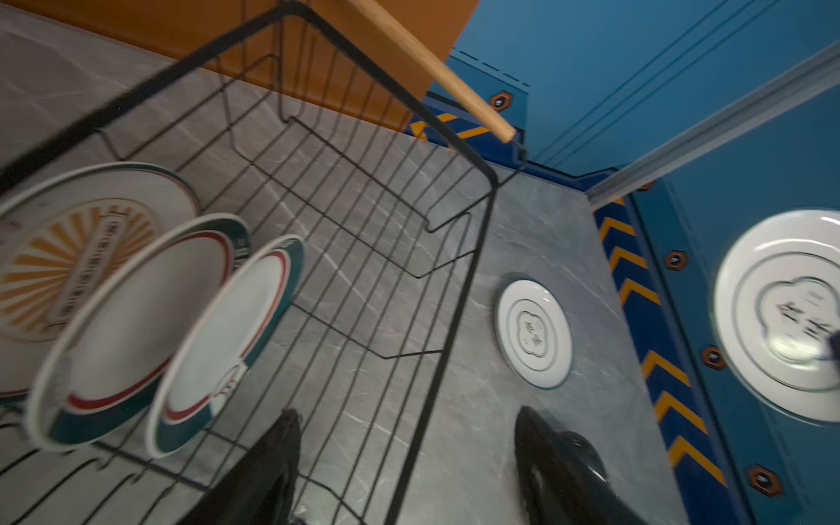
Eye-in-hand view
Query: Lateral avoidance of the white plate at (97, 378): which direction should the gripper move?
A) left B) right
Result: B
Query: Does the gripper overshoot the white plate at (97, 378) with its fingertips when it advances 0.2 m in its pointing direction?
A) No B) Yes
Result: B
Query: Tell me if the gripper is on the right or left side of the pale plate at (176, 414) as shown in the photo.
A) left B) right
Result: B
